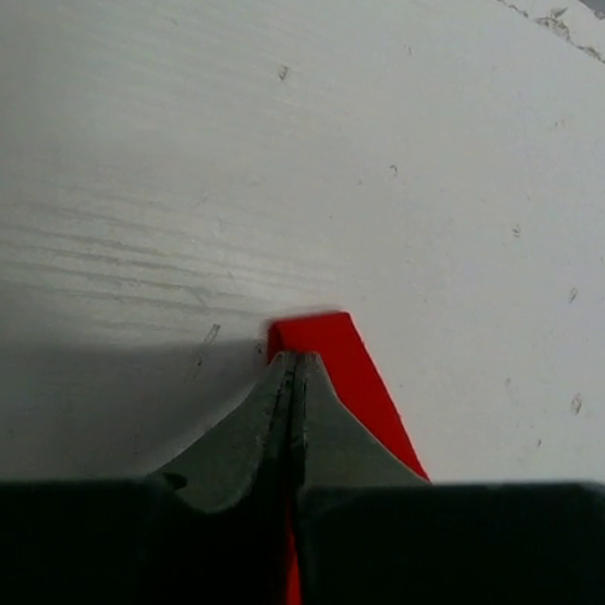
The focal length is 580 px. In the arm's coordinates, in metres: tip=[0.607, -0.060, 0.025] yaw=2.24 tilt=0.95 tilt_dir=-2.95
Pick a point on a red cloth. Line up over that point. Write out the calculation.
Red cloth: pixel (329, 334)
Going straight down, the gripper lands at: (280, 353)
Error right in the picture: about 0.014 m
Error up in the picture: about 0.004 m
Picture right, in the arm's axes = (cos(yaw), sin(yaw)) = (cos(2.24), sin(2.24)) = (-0.620, 0.784)
Picture up, in the arm's axes = (-sin(yaw), cos(yaw)) = (-0.784, -0.620)
Move = error right * picture right + error up * picture up = 0.014 * (-0.620, 0.784) + 0.004 * (-0.784, -0.620) = (-0.012, 0.008) m
New position = tip + move = (0.607, -0.060) + (-0.012, 0.008) = (0.595, -0.052) m
Distance to move = sqrt((-0.012)^2 + 0.008^2) = 0.014 m
Lined up to begin with (within 0.02 m)? 0.014 < 0.02, so yes
